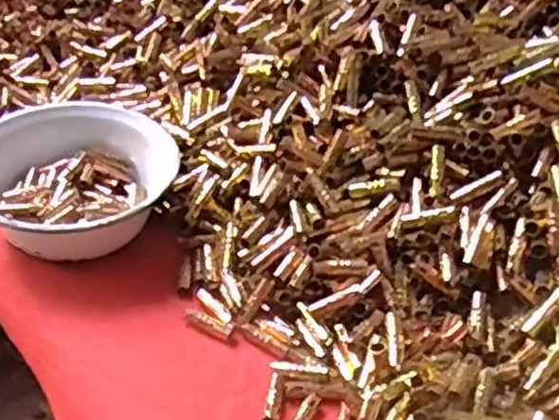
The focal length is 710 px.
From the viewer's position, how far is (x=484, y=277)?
1.700ft

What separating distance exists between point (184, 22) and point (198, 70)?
0.269ft

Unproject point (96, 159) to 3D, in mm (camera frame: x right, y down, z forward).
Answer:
(-163, -44, 625)

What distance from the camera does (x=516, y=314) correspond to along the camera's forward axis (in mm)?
508

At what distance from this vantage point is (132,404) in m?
0.458

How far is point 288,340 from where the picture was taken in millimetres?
509

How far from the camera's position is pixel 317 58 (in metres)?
0.654

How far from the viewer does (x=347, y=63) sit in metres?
0.640

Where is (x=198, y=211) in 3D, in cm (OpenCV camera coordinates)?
(-6.9, 0.2, 60.1)

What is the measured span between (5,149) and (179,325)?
0.227 metres

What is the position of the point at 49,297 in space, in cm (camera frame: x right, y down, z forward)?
(-17.9, 6.8, 53.5)

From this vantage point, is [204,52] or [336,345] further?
[204,52]

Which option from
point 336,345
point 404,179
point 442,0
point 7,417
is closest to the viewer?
point 336,345

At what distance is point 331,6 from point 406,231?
25.4 centimetres

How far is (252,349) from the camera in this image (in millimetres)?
507

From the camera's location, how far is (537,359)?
18.36 inches

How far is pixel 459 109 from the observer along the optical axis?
587 mm

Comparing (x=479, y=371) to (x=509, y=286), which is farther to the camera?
(x=509, y=286)

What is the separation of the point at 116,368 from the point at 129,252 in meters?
0.133

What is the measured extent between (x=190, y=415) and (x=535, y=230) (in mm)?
270

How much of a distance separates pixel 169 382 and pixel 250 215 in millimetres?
155

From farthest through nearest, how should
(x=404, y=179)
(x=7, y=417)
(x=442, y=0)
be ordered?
(x=7, y=417), (x=442, y=0), (x=404, y=179)

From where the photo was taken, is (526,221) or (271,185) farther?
(271,185)
